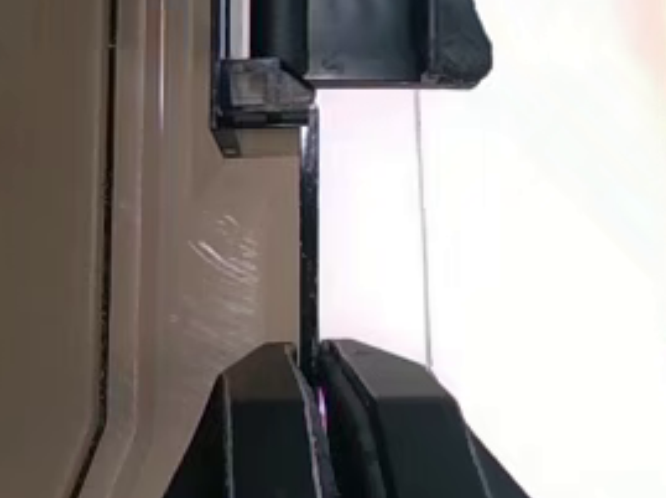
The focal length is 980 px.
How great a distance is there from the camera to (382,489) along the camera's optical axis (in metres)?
0.068

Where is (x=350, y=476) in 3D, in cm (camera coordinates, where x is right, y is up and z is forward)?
(0.1, -1.7, 7.3)

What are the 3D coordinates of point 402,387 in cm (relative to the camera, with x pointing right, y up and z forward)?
(0.5, -1.1, 8.0)

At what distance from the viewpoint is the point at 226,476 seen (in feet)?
0.226

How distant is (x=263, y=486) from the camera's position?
68mm

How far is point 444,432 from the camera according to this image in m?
0.074

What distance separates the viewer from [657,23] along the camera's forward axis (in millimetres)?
369

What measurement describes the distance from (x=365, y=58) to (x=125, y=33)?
0.056 m

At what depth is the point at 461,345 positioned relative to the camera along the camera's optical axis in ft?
0.901

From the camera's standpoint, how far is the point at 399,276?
25.8 centimetres

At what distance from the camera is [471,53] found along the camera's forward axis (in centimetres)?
10.9

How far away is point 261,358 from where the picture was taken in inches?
3.59

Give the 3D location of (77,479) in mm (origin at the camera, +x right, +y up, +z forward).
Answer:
(-38, -35, 142)
